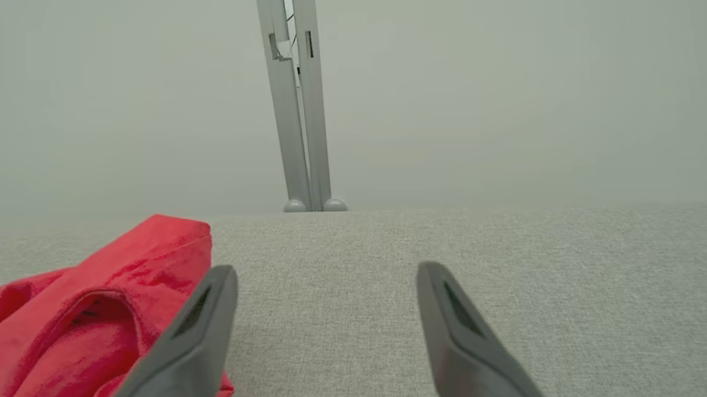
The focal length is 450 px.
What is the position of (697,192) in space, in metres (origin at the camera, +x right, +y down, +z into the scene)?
(0.502, -0.007, 0.704)

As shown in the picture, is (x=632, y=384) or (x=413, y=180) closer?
(x=632, y=384)

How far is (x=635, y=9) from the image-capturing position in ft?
1.999

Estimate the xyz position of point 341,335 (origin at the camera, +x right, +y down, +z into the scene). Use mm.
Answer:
(-7, 88, 282)

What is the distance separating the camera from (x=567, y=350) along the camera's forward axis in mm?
266

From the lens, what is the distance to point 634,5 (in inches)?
23.92

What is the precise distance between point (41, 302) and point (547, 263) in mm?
331

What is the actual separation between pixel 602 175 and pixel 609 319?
0.477m

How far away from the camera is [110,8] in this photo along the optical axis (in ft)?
2.126

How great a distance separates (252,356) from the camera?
0.268 m

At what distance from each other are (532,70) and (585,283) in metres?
0.405

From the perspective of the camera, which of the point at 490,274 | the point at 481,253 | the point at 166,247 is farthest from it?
the point at 481,253

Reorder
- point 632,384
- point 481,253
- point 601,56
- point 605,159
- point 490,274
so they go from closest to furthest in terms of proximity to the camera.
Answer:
1. point 632,384
2. point 490,274
3. point 481,253
4. point 601,56
5. point 605,159

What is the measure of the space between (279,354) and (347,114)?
481 mm

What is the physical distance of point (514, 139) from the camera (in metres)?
0.692

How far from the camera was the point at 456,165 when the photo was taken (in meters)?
0.716

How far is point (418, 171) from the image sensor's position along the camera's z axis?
0.725 meters

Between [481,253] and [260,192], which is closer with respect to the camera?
[481,253]

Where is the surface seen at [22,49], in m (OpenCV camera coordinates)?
(-0.521, -0.237, 0.682)

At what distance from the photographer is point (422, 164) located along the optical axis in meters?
0.721

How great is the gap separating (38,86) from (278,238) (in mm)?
582

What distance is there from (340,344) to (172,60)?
56.4 cm

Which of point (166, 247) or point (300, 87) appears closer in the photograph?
point (166, 247)
